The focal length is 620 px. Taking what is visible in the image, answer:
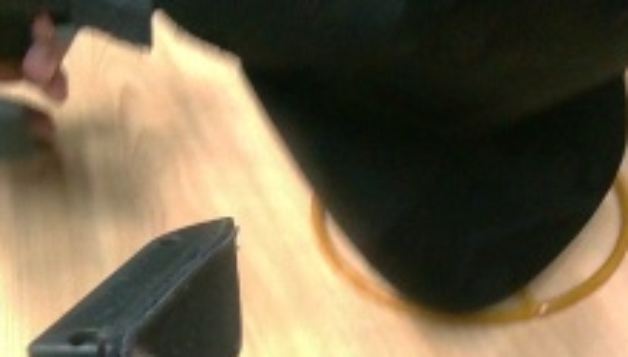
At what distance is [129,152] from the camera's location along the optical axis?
379 mm

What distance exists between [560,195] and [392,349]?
0.314 feet

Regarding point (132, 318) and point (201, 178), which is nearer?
point (132, 318)

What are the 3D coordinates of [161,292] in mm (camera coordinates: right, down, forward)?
(-17, 14, 76)

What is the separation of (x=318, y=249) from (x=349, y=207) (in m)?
0.086

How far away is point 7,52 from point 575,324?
294 millimetres

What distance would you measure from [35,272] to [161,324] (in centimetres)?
26.7

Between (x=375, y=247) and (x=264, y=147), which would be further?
(x=264, y=147)

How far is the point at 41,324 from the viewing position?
28.9cm

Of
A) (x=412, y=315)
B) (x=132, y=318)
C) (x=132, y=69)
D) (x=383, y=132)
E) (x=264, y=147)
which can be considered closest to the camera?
(x=132, y=318)

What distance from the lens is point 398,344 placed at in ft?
0.824

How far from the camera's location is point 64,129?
406 mm

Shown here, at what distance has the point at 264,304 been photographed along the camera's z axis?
278mm

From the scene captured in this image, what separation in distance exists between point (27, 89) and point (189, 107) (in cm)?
11.2

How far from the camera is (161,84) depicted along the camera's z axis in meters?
0.434

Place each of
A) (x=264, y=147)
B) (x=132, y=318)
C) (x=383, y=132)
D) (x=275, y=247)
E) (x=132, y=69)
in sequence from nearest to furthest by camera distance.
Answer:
(x=132, y=318), (x=383, y=132), (x=275, y=247), (x=264, y=147), (x=132, y=69)

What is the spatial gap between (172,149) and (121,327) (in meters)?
0.314

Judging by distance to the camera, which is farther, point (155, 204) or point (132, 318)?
point (155, 204)

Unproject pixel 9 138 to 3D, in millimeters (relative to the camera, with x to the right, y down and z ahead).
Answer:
(-109, -14, 249)

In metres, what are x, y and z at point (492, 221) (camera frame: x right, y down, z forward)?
(0.068, 0.016, 0.230)

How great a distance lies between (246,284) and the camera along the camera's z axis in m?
0.290

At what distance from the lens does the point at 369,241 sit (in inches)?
8.57

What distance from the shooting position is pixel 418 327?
25.6cm
